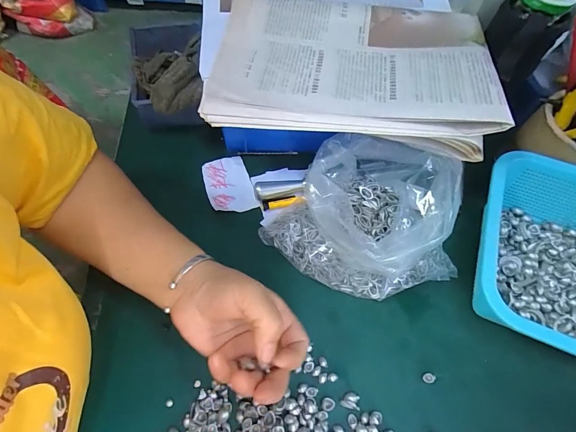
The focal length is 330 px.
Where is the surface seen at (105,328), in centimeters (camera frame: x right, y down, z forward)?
(-17.4, 10.7, 31.4)

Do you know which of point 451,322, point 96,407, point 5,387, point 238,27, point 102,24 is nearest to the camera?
point 5,387

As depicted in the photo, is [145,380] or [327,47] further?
[327,47]

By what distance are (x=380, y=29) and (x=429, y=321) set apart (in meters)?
0.32

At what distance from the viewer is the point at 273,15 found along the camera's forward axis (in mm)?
383

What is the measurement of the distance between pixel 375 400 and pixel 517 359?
0.481ft

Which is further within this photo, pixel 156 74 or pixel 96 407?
pixel 156 74

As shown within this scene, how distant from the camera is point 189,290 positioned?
25.2cm

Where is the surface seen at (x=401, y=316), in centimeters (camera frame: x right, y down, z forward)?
(11.3, 10.0, 33.5)

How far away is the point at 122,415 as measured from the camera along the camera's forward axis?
282mm

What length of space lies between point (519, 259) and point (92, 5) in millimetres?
2570

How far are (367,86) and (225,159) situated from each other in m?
0.18

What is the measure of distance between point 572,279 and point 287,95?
1.141 feet

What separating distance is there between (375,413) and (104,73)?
182.5cm

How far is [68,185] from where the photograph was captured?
26.3cm

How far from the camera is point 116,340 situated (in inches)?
12.15

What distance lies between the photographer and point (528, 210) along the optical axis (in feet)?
1.27

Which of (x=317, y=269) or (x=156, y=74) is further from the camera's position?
(x=156, y=74)

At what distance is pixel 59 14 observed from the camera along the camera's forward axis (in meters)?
1.75

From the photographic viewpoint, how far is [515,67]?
1.122 ft

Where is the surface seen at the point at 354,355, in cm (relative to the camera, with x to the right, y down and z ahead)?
(6.2, 13.2, 31.5)

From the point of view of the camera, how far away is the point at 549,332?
0.27 meters

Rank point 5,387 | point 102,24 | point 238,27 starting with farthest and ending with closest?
1. point 102,24
2. point 238,27
3. point 5,387
